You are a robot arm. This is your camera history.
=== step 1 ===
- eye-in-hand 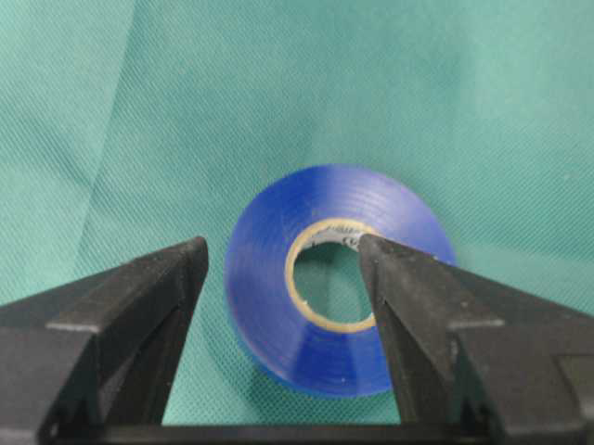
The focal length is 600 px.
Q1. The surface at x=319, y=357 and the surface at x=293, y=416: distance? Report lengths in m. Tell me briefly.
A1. Roughly 0.027 m in a straight line.

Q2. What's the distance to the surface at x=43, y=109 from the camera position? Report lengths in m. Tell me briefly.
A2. 0.219 m or so.

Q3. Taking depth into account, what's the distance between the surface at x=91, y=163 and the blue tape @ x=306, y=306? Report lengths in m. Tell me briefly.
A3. The distance is about 0.093 m.

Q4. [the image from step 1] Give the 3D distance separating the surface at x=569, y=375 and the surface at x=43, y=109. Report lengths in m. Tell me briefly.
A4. I get 0.199 m.

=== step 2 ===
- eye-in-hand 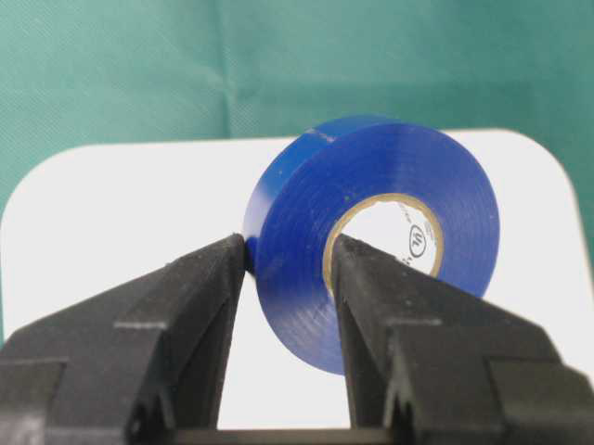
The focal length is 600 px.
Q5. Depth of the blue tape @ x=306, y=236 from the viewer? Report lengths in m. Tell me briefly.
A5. Its depth is about 0.142 m.

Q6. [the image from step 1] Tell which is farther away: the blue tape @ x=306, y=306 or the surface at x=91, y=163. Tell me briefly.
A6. I think the surface at x=91, y=163.

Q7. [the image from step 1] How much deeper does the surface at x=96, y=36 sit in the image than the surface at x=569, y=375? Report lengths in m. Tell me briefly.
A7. The surface at x=96, y=36 is 0.155 m farther back.

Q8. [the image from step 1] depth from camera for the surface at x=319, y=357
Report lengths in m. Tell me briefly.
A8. Estimated at 0.177 m.

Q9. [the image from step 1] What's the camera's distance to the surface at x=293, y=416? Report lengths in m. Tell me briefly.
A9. I'd estimate 0.191 m.

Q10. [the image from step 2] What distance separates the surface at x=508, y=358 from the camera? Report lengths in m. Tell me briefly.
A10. It's about 0.080 m away.

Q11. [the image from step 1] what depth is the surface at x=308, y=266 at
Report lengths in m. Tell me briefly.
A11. The camera is 0.206 m from the surface at x=308, y=266.

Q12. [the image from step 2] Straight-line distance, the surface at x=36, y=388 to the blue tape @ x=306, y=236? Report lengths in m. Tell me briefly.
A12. 0.076 m

